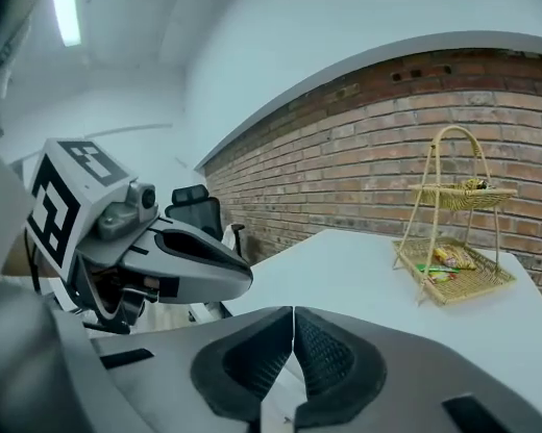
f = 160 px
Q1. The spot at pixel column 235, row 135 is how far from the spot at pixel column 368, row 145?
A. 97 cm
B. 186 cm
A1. A. 97 cm

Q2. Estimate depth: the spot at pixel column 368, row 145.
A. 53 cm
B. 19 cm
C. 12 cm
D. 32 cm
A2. A. 53 cm

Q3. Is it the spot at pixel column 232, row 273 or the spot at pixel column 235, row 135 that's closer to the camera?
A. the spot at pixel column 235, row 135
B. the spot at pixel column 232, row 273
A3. B. the spot at pixel column 232, row 273

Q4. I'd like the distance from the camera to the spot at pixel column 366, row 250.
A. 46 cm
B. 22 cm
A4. A. 46 cm

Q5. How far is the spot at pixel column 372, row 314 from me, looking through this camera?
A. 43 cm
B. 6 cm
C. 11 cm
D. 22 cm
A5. D. 22 cm

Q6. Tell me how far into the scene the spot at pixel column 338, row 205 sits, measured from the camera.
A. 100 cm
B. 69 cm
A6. B. 69 cm

